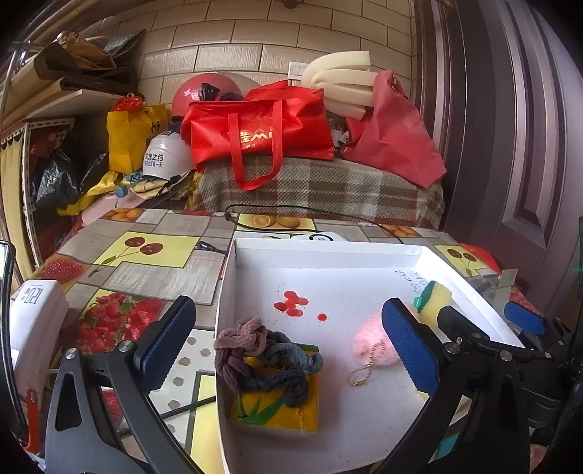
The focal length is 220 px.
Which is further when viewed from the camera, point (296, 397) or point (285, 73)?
point (285, 73)

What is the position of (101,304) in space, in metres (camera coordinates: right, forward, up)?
(-0.211, 0.180, -0.074)

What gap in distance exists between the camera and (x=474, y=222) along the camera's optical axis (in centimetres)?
61.1

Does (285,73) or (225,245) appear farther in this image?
(285,73)

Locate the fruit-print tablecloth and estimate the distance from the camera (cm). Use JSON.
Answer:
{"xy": [145, 269], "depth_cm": 25.7}

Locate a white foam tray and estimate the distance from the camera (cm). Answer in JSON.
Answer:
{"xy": [327, 250], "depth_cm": 29.1}

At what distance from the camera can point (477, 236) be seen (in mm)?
606

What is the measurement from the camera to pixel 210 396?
13.0cm

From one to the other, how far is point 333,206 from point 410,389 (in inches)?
19.64

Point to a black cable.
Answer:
(288, 206)

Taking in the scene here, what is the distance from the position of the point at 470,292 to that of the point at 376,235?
0.814ft

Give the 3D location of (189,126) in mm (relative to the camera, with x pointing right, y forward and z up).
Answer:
(-264, 503, 297)

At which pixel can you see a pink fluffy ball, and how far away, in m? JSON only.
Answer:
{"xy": [371, 340], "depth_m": 0.164}

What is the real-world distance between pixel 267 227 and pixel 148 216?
25.7 centimetres

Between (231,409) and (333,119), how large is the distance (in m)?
0.78

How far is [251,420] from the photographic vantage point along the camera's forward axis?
9.3cm

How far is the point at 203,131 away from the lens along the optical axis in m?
0.48

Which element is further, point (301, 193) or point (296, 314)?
point (301, 193)

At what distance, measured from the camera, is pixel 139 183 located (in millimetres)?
578

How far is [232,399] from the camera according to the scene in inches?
4.09

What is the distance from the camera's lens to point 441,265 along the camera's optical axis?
28.1 centimetres

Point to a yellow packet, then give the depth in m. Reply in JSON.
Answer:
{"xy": [276, 412], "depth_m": 0.101}
